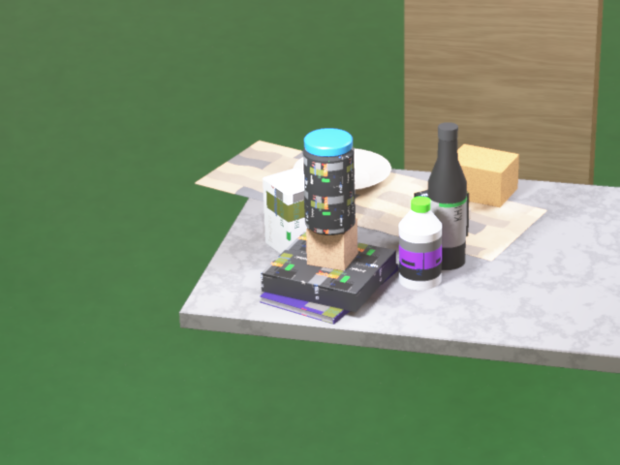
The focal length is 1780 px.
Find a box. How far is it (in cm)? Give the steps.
Pixel: (489, 174)
Opposite edges: (481, 204), (491, 149)
Span in the image = √((491 - 481)² + (204 - 149)²) = 56 px
True span ≈ 9.8 cm
Depth = focal length · true span / span in the image = 1780 · 9.8 / 56 = 311.5 cm
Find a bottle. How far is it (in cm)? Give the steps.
Pixel: (419, 247)
Opposite edges: (420, 197), (420, 289)
Span in the image = 289 - 197 = 92 px
True span ≈ 14.2 cm
Depth = focal length · true span / span in the image = 1780 · 14.2 / 92 = 274.7 cm
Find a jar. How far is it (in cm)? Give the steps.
Pixel: (328, 182)
Opposite edges: (329, 129), (329, 234)
Span in the image = 234 - 129 = 105 px
True span ≈ 15.6 cm
Depth = focal length · true span / span in the image = 1780 · 15.6 / 105 = 264.5 cm
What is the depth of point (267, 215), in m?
2.827
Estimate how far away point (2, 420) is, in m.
4.104
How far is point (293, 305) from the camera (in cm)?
265.6
